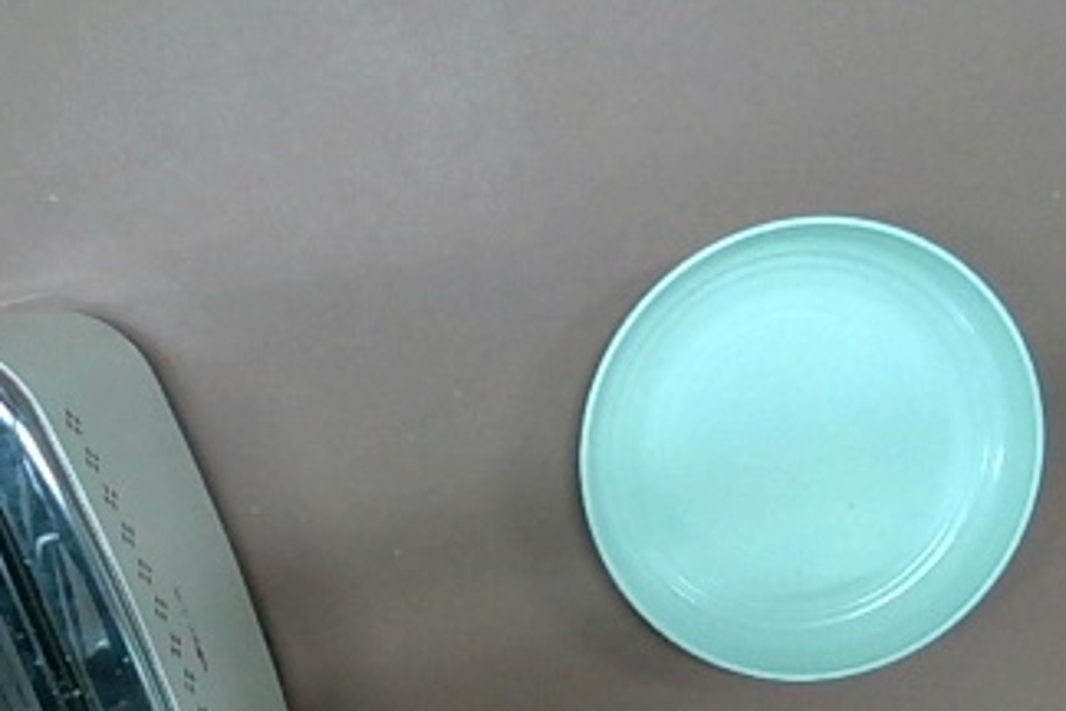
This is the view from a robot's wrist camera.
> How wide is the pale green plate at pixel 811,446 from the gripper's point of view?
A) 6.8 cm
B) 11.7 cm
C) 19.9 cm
C
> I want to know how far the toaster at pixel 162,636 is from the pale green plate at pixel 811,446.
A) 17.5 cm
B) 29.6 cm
B
